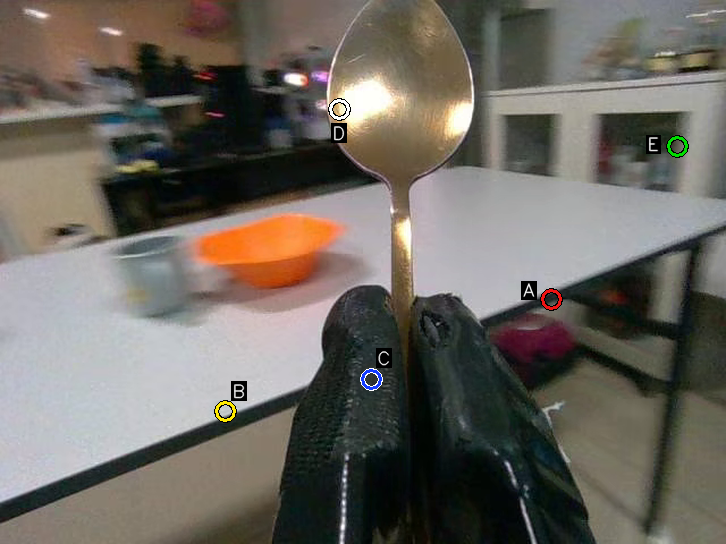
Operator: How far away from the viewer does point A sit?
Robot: 48.6 centimetres.
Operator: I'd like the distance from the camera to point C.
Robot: 6.5 centimetres.
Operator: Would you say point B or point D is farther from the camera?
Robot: Point B.
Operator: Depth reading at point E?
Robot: 101.7 centimetres.
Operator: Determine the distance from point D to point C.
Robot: 8.3 centimetres.
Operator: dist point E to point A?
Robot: 78.8 centimetres.
